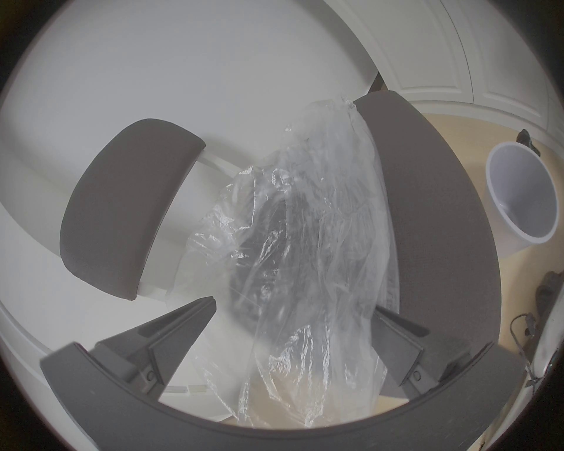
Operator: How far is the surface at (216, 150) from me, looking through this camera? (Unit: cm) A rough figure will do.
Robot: 45
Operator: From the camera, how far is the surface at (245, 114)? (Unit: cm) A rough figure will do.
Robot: 45
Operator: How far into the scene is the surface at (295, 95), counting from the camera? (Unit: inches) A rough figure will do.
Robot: 19
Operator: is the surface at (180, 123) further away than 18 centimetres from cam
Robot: Yes.
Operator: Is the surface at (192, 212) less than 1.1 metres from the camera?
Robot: Yes.
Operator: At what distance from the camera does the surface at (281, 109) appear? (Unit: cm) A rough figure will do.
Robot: 50
